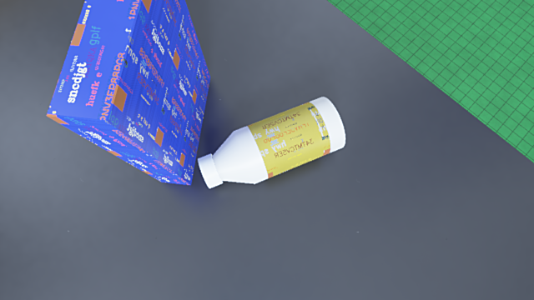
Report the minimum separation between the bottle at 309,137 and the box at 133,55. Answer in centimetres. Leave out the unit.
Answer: 1.0
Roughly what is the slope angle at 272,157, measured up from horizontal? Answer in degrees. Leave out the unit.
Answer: 37
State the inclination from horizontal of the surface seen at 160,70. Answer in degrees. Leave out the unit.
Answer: 90
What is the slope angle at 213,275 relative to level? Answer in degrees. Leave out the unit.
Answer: 0
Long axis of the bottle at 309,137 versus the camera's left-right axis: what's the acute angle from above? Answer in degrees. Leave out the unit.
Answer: 23
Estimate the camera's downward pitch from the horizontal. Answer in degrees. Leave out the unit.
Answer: 74
